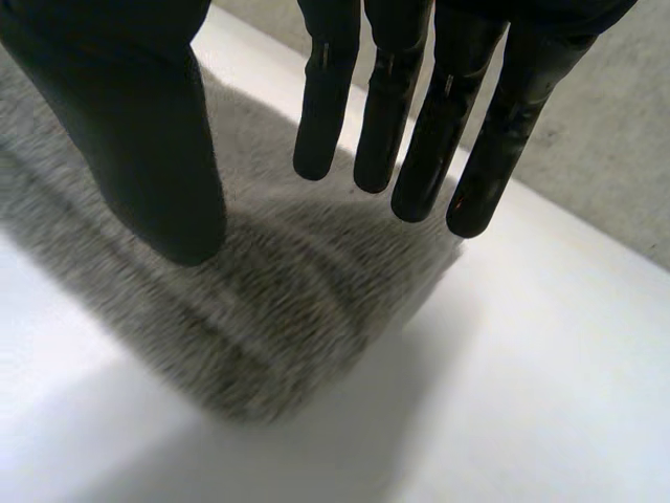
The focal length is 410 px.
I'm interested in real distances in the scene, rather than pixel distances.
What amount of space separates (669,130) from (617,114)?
0.059 m

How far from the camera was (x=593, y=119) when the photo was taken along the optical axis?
1.769ft

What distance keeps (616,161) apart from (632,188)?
0.040 m

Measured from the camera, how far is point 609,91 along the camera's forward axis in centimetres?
52.2

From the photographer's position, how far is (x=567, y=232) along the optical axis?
1.685 feet

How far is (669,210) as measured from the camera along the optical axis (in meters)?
0.516

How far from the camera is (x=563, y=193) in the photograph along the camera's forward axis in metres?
0.578

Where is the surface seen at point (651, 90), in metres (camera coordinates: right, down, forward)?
(0.391, -0.192, 0.498)

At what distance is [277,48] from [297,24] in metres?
0.075

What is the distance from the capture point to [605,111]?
1.736 feet

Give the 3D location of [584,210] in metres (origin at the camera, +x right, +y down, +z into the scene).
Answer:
(0.351, -0.053, 0.568)

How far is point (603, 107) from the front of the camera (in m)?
0.529

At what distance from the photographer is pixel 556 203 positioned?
23.00 inches

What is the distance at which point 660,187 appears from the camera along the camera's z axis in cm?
51.5

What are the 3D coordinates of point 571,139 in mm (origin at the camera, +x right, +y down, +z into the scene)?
(327, -147, 558)

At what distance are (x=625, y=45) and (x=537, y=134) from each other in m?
0.137
